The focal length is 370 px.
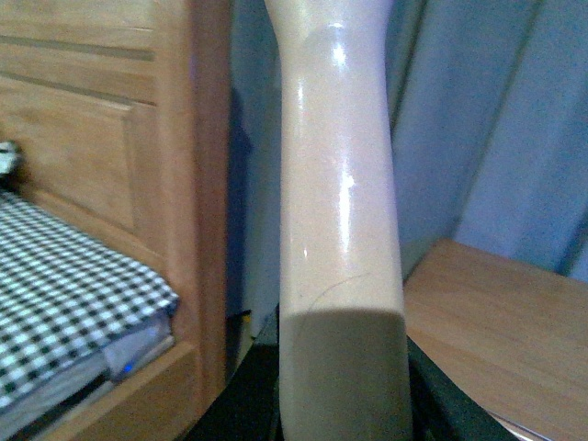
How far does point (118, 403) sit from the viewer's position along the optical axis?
16.99 inches

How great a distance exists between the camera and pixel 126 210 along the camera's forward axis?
536mm

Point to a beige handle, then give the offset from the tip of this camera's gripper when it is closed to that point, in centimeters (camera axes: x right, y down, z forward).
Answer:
(340, 184), offset (0.2, -3.1, -2.6)

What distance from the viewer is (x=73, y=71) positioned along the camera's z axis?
52.3 centimetres

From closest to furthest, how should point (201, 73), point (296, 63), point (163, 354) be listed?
point (296, 63)
point (201, 73)
point (163, 354)

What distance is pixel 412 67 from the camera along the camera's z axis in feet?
2.081

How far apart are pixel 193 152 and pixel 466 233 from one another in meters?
0.625

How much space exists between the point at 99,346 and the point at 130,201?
0.208 meters

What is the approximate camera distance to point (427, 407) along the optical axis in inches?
2.56

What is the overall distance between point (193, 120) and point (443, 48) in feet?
1.473

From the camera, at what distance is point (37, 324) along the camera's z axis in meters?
0.399

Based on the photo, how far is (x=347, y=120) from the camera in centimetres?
7.9

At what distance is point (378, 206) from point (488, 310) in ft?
1.965

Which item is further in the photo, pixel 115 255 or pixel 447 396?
pixel 115 255

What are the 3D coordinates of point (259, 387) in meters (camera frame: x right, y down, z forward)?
(-0.006, 0.030, 0.067)

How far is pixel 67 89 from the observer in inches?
21.36

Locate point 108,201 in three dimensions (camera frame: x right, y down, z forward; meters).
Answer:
(-0.283, -0.036, 0.557)
